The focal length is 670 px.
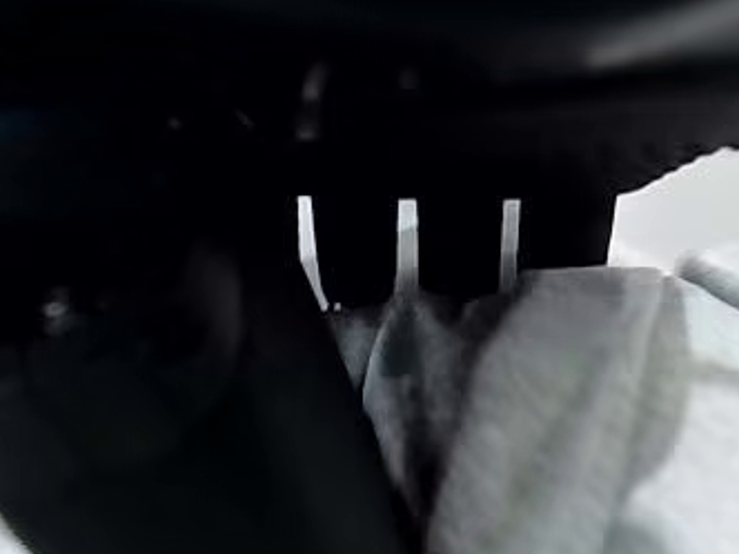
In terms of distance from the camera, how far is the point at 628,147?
0.215ft

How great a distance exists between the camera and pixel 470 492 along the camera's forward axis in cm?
7.4

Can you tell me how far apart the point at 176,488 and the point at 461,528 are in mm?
33

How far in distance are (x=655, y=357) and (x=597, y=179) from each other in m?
0.026

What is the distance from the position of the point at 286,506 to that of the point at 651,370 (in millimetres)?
50

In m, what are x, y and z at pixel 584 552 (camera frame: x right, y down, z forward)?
(0.024, 0.031, 0.072)

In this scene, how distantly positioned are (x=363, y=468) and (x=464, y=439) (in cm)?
1.6

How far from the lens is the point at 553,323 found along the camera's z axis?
84mm

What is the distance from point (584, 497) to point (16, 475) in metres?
0.058

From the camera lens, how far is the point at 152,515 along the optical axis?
0.195 ft

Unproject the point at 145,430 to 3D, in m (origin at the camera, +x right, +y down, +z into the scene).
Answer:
(-0.019, 0.013, 0.055)

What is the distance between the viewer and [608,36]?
0.051 metres

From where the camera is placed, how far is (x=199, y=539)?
0.061m

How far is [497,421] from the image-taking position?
0.077 metres

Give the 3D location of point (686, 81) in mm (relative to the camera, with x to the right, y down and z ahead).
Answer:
(25, -15, 55)

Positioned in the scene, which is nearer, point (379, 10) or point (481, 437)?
point (379, 10)

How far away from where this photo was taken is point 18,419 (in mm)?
53

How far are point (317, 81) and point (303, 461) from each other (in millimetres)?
33

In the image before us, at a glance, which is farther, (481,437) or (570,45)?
(481,437)

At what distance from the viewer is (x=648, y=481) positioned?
0.275 ft
